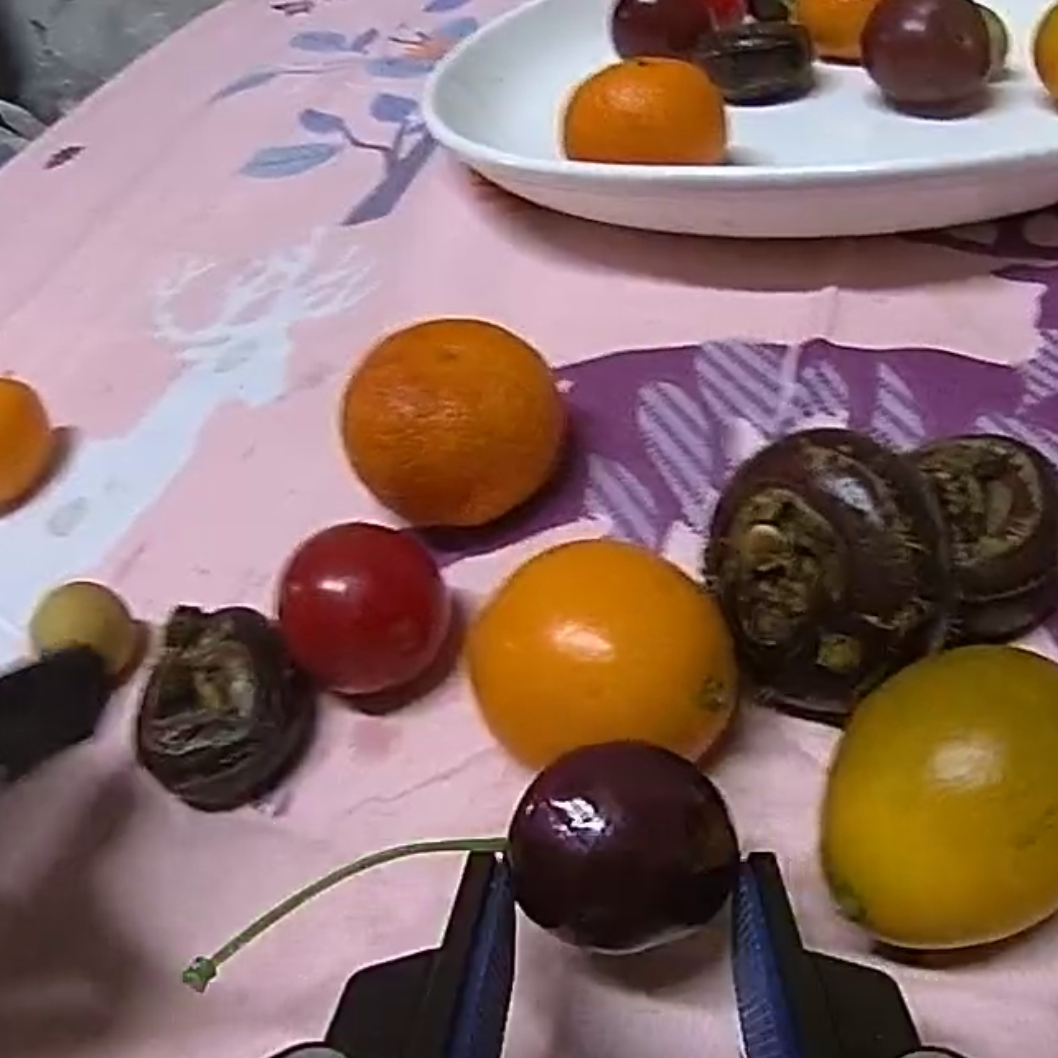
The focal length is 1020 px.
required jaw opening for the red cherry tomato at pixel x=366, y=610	3.0 cm
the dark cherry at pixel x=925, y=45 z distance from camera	25.4 cm
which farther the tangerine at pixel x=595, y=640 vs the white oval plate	the white oval plate
